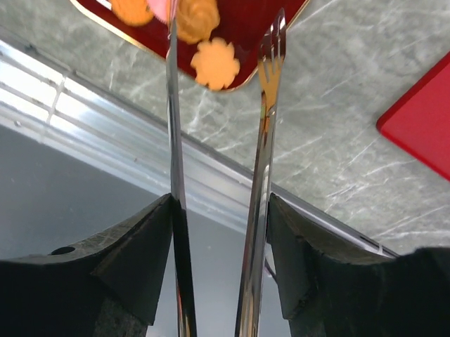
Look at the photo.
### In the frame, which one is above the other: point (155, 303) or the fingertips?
the fingertips

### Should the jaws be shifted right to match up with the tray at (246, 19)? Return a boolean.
true

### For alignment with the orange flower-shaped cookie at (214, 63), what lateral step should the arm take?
0.9 centimeters to the left

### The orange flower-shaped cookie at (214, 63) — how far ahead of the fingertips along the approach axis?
around 14.2 centimeters

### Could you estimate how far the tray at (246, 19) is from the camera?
around 23.5 centimeters

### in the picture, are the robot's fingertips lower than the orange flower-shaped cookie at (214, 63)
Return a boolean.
true

